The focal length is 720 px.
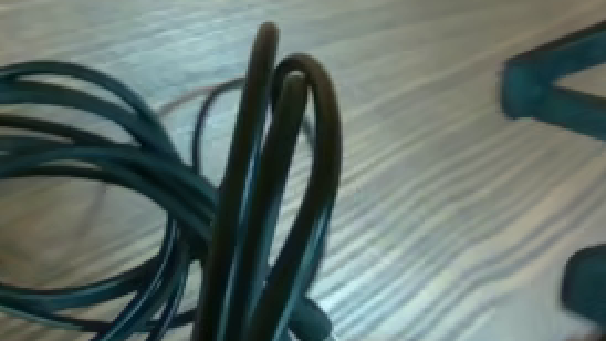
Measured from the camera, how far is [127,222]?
0.266 m

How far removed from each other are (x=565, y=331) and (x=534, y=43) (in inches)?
7.60

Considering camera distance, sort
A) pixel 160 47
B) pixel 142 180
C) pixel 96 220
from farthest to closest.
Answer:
pixel 160 47, pixel 96 220, pixel 142 180

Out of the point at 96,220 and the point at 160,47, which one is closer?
the point at 96,220

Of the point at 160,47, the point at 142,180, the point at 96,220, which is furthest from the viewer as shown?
the point at 160,47

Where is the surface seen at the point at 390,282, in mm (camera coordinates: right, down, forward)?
(43, 57, 376)

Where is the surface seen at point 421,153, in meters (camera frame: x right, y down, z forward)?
(0.062, -0.009, 0.398)

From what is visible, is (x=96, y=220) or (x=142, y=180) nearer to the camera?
(x=142, y=180)

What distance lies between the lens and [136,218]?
0.269 meters

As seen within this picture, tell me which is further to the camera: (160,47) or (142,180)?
(160,47)

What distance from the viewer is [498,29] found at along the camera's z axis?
459 millimetres

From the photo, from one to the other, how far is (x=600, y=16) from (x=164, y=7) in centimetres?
39.3

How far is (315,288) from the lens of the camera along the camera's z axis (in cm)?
33.7

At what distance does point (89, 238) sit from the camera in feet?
0.835

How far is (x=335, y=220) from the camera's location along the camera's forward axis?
349mm

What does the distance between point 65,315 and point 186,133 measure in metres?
0.089

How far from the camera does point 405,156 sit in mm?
388

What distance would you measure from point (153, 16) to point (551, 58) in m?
0.148

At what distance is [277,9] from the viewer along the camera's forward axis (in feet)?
1.069

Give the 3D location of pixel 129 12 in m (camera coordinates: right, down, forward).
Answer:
(-0.067, -0.061, 0.270)

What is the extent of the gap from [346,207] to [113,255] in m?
0.130

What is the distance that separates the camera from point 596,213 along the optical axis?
1.780ft

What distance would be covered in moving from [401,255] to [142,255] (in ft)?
0.524
